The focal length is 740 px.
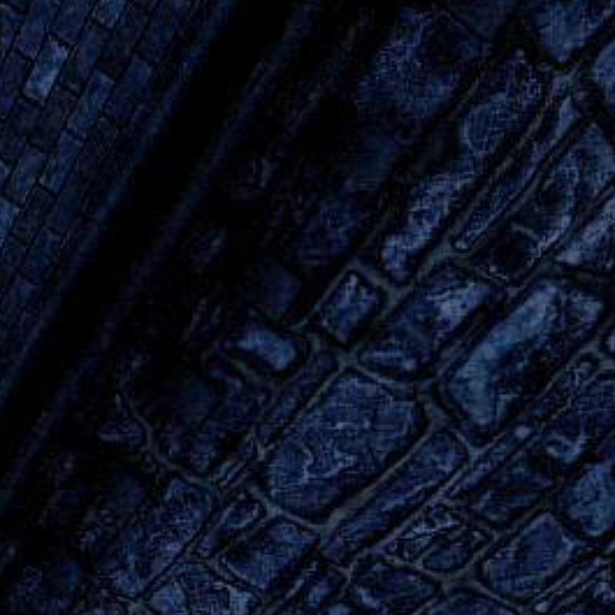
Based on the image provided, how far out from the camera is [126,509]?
554 centimetres

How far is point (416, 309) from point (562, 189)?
1118mm

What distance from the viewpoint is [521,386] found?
5449 mm

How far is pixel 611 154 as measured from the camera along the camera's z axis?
5024mm

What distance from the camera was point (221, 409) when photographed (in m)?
5.51

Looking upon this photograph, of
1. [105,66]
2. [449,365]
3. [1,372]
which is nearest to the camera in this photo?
[105,66]

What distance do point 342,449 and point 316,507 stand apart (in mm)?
552

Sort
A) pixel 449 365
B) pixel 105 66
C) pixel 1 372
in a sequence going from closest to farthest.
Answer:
pixel 105 66 < pixel 1 372 < pixel 449 365

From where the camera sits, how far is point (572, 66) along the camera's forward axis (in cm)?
489

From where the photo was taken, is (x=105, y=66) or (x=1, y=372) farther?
(x=1, y=372)

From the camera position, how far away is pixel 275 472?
5.66 metres

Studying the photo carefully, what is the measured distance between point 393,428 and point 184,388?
1569 millimetres

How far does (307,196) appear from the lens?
5086mm

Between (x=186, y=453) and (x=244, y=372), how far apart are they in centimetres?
83

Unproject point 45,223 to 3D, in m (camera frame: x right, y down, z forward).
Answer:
(-1.64, -0.50, 4.63)

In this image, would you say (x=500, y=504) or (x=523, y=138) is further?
(x=500, y=504)

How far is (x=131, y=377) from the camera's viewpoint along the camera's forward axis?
5048mm

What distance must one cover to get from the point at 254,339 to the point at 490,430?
184 cm

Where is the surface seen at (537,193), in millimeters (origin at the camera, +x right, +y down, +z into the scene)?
(1394, -647, 5090)

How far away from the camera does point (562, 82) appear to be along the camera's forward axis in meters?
4.92

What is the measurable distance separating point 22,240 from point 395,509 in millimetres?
3374

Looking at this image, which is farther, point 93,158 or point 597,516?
point 597,516

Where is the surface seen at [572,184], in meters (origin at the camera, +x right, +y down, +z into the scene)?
(1.59, -0.69, 5.07)
